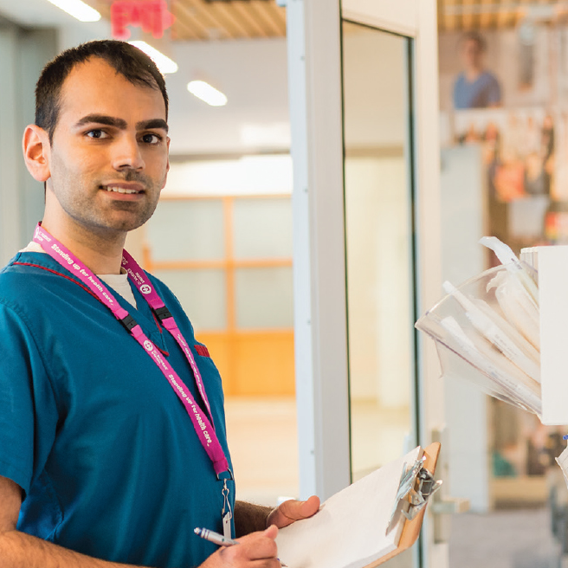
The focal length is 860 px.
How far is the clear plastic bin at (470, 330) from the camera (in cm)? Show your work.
Edge pixels: (484, 270), (539, 414)
True size: about 21.4 cm
Size in the image = sqrt((539 - 484)^2 + (414 - 270)^2) = 154 px
Depth = focal length * true size / size in the image = 860 * 21.4 / 154 = 119.5 cm
